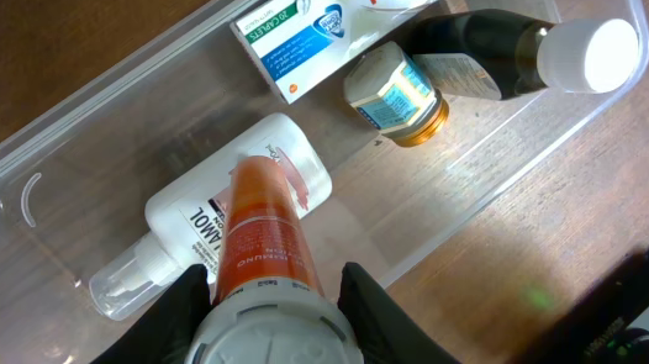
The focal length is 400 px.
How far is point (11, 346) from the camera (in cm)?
23.2
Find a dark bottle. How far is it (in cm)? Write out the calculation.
Pixel: (492, 54)
Opposite edges: (521, 16), (521, 93)
Span in pixels = 93 - 16 = 77 px
Actual span ≈ 3.6 cm
Depth = focal length × actual span / span in pixels = 400 × 3.6 / 77 = 18.7 cm
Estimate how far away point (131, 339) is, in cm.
6.1
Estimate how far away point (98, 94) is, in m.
0.22
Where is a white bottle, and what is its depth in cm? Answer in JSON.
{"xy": [185, 209], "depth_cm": 20.9}
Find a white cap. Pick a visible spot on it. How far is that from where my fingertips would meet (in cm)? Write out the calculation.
Where the fingertips would meet: pixel (275, 284), depth ≈ 9.5 cm
White cap: pixel (589, 51), depth ≈ 15.3 cm
Forward = object depth - fingertip depth = 15.3 - 9.5 = 5.8 cm
Right of the fingertips ≈ 12.0 cm
Down from the fingertips ≈ -6.9 cm
Distance = √(forward² + right² + down²) = √(5.8² + 12.0² + (-6.9)²) = 15.0 cm
